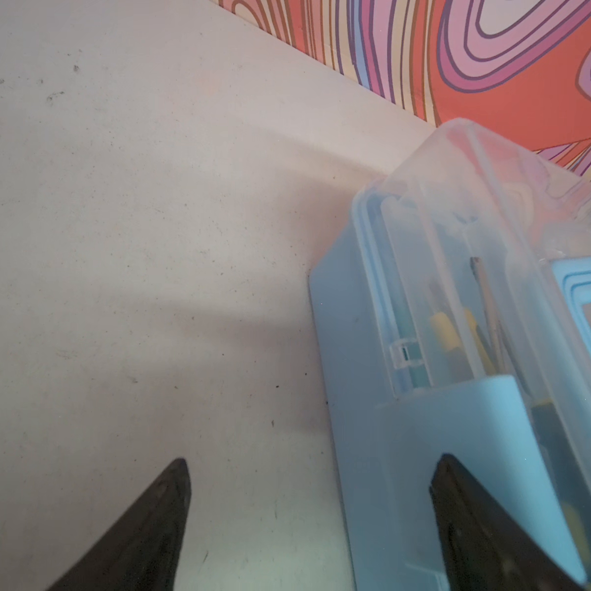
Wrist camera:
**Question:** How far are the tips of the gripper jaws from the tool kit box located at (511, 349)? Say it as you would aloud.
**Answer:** eight centimetres

